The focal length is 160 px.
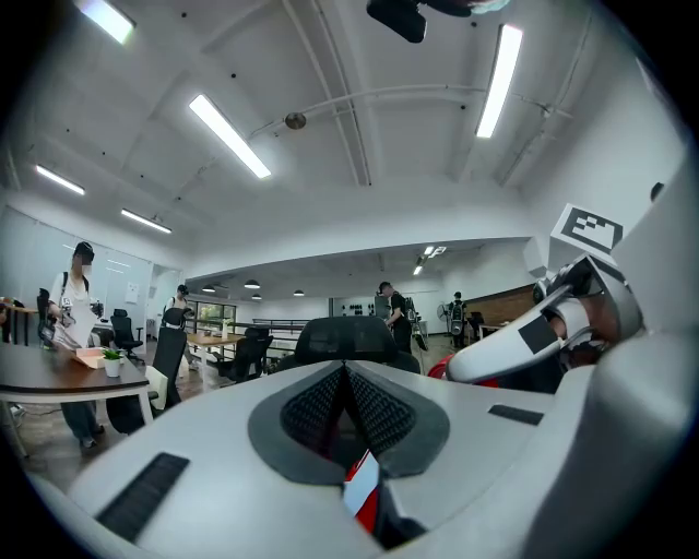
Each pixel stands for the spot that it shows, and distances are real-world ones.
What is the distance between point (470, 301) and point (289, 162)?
596.9 cm

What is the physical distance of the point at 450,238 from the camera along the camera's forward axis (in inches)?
87.49

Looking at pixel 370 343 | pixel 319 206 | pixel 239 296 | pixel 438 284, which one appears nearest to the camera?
pixel 370 343

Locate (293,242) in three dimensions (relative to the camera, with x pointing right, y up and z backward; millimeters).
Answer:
(-977, 664, -2881)

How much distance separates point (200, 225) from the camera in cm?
359.0

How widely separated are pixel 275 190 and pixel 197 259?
10.170 ft

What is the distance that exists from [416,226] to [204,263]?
496.1 cm

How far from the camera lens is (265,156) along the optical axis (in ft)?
7.149

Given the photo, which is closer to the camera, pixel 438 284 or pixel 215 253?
pixel 215 253

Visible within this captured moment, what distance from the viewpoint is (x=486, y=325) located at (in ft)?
9.881

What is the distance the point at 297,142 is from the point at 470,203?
290.8cm

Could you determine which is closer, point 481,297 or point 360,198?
point 360,198

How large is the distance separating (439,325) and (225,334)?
6.000m

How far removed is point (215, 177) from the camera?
7.739 feet

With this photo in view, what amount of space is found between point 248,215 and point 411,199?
136.61 inches

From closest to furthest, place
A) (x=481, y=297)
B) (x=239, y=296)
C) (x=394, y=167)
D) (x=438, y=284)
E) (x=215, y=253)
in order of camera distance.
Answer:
(x=394, y=167) → (x=215, y=253) → (x=481, y=297) → (x=239, y=296) → (x=438, y=284)

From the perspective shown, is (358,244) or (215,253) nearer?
(358,244)

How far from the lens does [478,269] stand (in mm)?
4162

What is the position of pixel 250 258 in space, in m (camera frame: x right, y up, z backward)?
(-1.977, 0.435, -3.094)

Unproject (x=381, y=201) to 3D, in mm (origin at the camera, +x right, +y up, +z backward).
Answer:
(589, 1326, -2614)

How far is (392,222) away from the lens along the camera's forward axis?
2.494m

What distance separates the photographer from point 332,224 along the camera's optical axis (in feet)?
9.035

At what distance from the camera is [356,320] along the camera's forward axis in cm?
60.2
